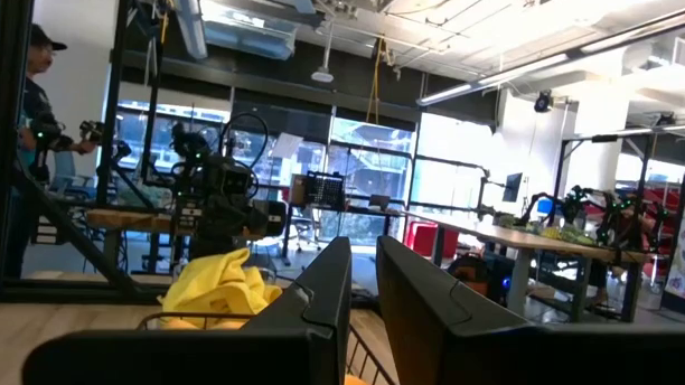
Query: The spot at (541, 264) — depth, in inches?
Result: 124.7 in
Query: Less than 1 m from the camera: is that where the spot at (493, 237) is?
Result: no
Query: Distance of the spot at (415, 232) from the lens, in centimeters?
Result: 490.5 cm
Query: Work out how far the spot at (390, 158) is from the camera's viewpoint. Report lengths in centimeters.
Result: 524.6 cm
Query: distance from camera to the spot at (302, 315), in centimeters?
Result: 6.2 cm
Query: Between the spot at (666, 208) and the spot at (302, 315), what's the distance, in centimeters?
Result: 466.3 cm
